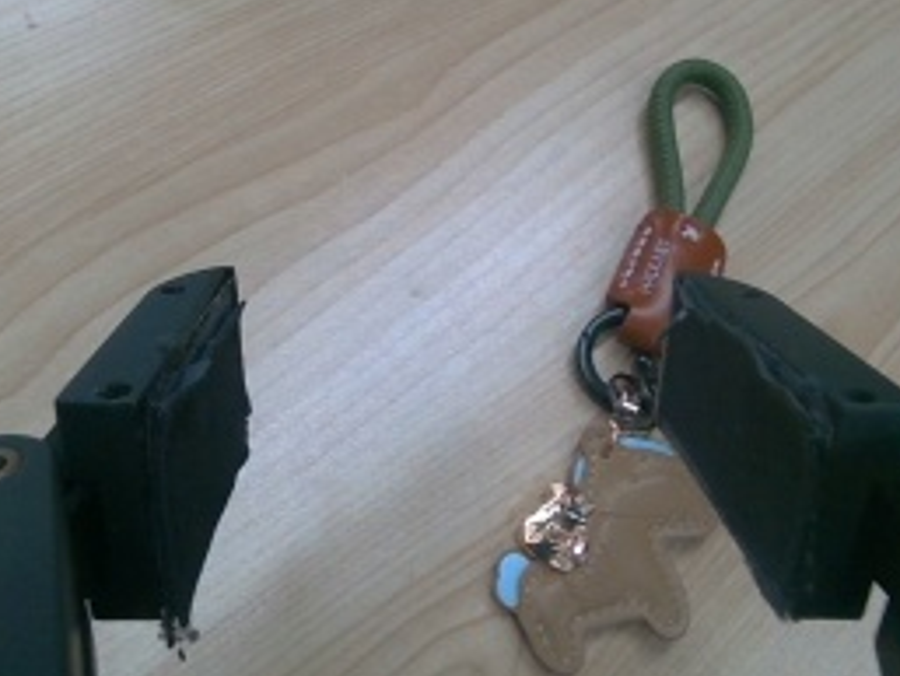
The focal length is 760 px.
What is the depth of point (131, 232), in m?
0.196
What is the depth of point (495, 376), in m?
0.191
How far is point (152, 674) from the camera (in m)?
0.155
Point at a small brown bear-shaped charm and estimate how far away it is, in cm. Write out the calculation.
Location: (590, 576)
Edges: (538, 509), (689, 610)
Size in the image = √((689 - 538)² + (610 - 509)²) = 182 px
Real size ≈ 4.0 cm
Depth = focal length × real size / size in the image = 760 × 4.0 / 182 = 16.7 cm
